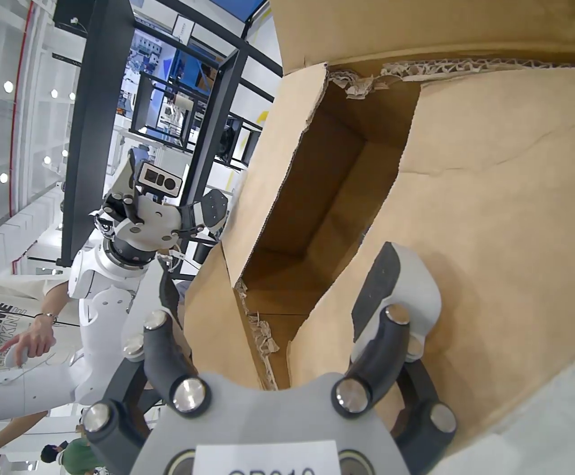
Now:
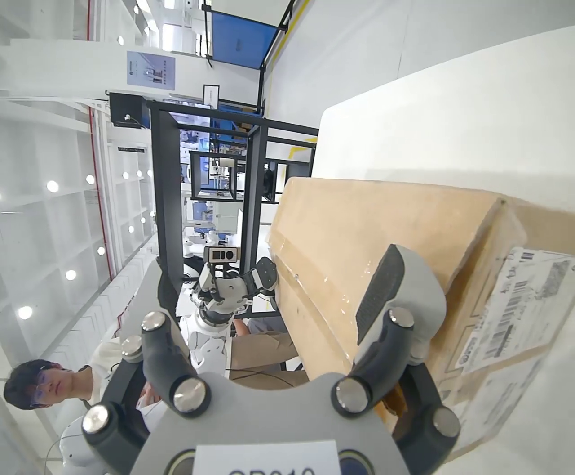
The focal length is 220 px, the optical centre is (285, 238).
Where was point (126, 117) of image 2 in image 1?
[73, 20]
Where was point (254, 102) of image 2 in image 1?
[230, 55]
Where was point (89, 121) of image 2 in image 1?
[27, 17]
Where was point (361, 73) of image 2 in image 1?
hidden
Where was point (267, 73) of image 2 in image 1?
[252, 29]
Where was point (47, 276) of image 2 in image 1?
out of view
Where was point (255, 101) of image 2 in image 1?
[232, 55]
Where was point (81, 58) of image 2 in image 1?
out of view
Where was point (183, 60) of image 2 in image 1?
out of view
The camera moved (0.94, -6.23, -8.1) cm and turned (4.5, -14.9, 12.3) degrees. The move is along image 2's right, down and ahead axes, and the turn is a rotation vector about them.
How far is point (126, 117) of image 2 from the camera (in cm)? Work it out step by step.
Same point in image 1: (73, 20)
Lens distortion: too large to triangulate
Depth ~ 325.5 cm
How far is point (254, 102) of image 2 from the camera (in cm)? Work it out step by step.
Same point in image 1: (230, 55)
Lens distortion: too large to triangulate
Depth ~ 327.3 cm
